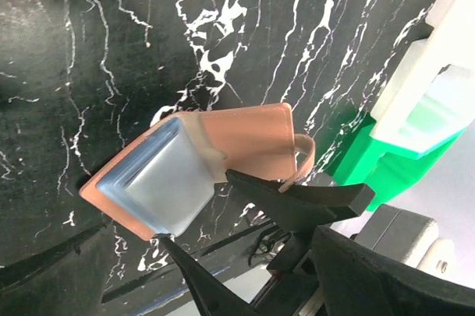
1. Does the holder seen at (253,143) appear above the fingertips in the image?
Yes.
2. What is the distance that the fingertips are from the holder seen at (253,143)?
About 11.2 centimeters.
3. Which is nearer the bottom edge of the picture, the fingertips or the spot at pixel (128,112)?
The fingertips.
